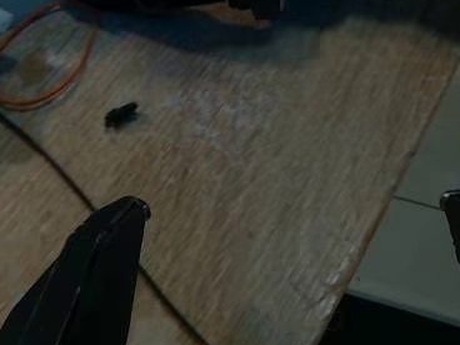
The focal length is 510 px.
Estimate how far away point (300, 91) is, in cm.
17.9
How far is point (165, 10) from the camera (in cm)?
19.5
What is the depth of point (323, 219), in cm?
15.4
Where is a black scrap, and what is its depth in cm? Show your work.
Location: (121, 115)
Edges: (105, 122), (137, 110)
Size in pixels = sqrt((137 - 105)^2 + (122 - 110)^2) = 34 px
Actual size: about 1.1 cm
Depth = focal length * actual size / size in pixels = 510 * 1.1 / 34 = 16.5 cm
